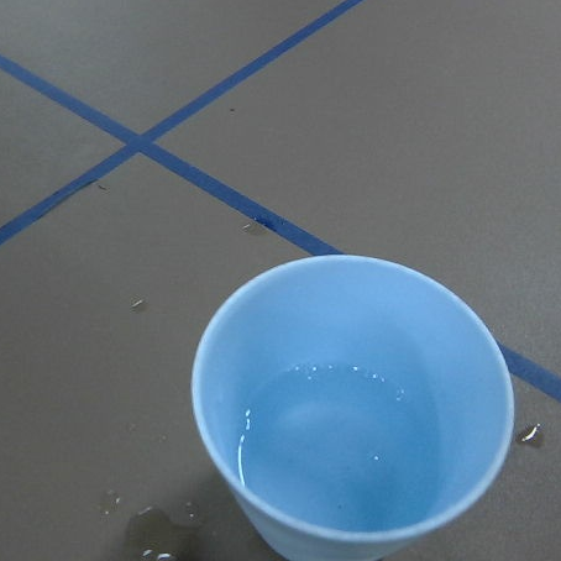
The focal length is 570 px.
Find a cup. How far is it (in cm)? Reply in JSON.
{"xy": [351, 388], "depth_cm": 20.2}
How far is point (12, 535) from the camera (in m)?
0.198
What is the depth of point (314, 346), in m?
0.191
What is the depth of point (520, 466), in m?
0.207
